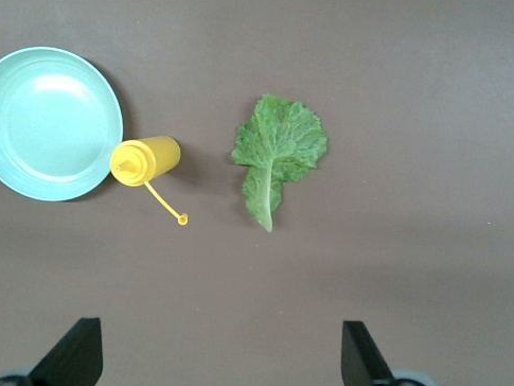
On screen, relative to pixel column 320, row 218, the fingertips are lower.
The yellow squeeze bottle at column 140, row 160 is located 27 cm from the end effector's fingertips.
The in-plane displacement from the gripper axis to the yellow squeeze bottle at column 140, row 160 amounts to 10 cm left and 5 cm up.
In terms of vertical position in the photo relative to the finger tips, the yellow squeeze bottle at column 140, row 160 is further up.
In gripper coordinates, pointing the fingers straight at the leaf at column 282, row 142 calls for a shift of 5 cm right and 7 cm up.
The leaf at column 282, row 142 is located 38 cm from the end effector's fingertips.
